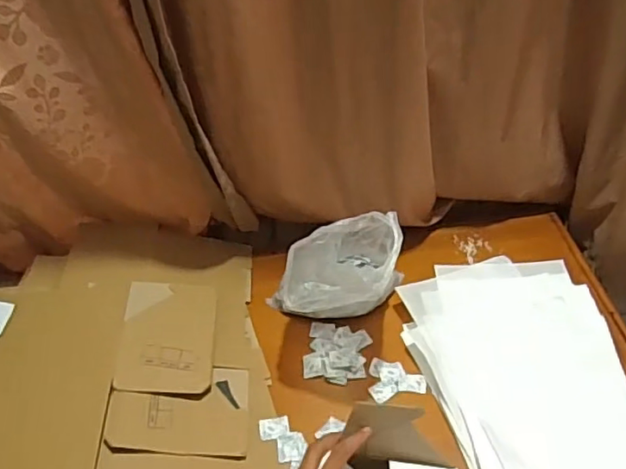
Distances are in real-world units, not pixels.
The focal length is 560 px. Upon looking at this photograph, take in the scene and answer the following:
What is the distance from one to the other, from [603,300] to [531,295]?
0.386 ft

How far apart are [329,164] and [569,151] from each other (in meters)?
0.42

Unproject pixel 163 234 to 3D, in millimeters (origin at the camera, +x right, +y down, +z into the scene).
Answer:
(-256, 1, 962)

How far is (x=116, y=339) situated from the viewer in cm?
80.5

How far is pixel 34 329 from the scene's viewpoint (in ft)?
2.69

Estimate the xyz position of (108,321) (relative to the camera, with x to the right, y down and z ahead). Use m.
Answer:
(-0.301, 0.127, 0.823)

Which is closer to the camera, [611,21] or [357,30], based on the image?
[357,30]

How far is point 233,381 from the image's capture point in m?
0.82

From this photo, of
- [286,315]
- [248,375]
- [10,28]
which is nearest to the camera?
[10,28]

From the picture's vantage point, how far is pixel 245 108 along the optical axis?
76.0 cm

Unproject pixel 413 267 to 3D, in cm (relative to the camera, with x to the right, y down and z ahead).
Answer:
(17.1, 5.7, 97.0)

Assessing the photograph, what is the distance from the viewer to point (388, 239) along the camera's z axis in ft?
2.29

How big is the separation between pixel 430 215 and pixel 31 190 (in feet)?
2.15

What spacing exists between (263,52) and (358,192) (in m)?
0.29

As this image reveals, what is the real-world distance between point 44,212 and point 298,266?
436 mm

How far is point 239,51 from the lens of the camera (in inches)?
27.24

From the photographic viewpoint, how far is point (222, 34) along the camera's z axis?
2.200 ft

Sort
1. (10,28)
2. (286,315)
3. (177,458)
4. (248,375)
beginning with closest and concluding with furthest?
(10,28)
(177,458)
(248,375)
(286,315)

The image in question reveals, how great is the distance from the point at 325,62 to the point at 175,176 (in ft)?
1.00

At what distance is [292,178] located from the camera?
881 millimetres

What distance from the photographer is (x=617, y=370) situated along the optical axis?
0.82m

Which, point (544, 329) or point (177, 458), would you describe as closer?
point (177, 458)

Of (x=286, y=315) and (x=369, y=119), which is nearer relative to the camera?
(x=369, y=119)
